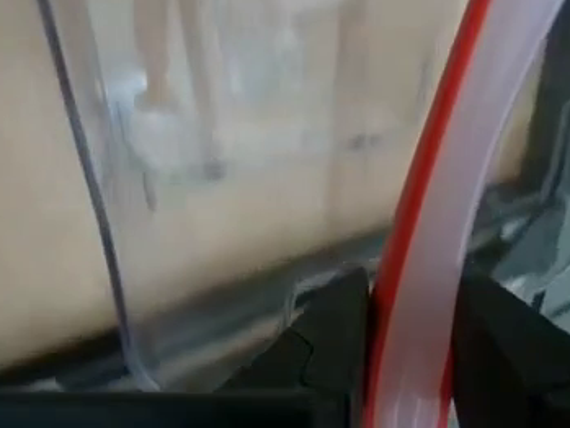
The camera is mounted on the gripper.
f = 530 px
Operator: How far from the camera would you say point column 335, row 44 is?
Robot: 22.0 cm
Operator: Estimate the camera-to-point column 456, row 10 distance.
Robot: 23.0 cm
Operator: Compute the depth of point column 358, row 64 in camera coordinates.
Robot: 22.9 cm
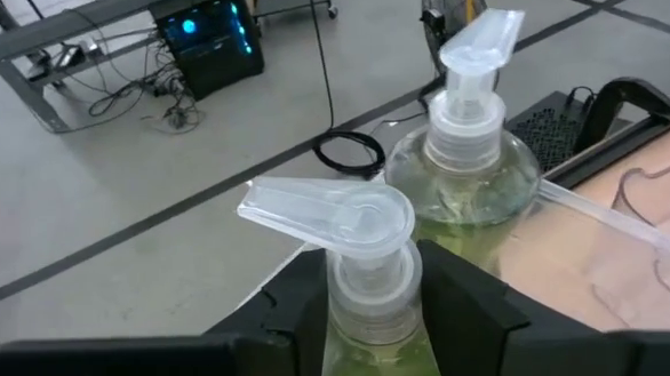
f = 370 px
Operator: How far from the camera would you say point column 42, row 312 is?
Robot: 136.8 cm
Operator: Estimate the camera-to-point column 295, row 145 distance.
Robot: 172.7 cm
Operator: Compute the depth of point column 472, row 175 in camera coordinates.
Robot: 13.4 cm
